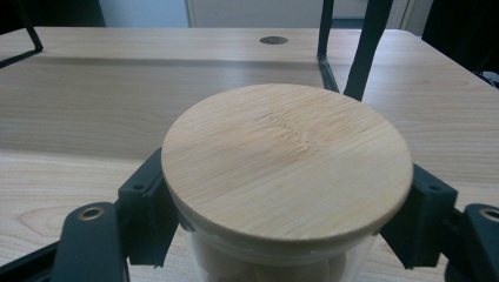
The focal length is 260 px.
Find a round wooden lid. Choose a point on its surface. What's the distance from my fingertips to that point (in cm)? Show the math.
Where the fingertips would meet: at (269, 155), depth ~ 11.2 cm
Round wooden lid: at (286, 161), depth ~ 6.5 cm
Ahead = object depth - fingertip depth = 6.5 - 11.2 = -4.7 cm
Right of the fingertips ~ 0.1 cm
Down from the fingertips ~ -0.1 cm
Total distance = sqrt(ahead**2 + right**2 + down**2) = sqrt((-4.7)**2 + 0.1**2 + (-0.1)**2) = 4.7 cm
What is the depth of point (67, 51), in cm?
42.4
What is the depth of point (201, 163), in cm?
6.5
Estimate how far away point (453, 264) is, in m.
0.065
